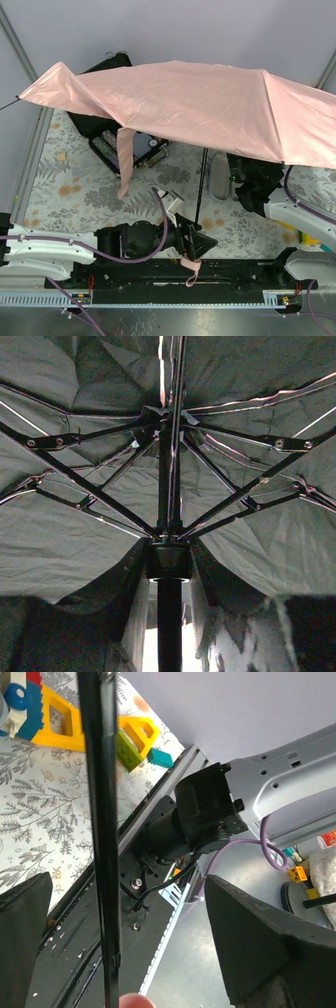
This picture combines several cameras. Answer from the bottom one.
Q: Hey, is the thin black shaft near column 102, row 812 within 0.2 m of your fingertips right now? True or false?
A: True.
